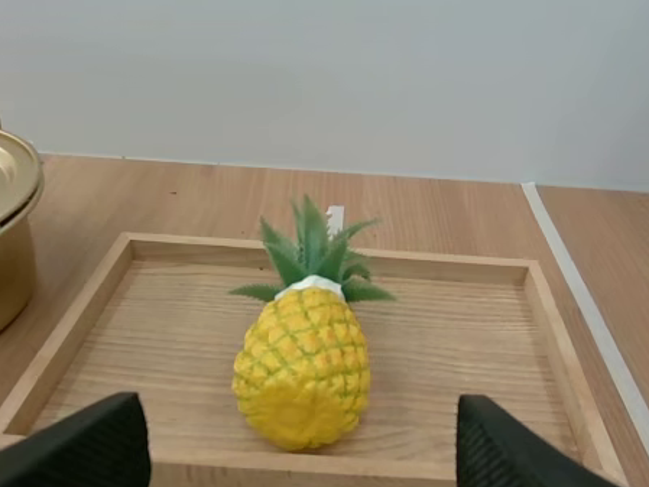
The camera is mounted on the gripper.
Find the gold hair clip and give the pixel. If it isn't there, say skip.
skip
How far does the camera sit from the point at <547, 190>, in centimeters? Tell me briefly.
Close to 47.9 cm.
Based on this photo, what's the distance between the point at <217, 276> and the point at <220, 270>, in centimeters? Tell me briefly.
Just about 0.5 cm.
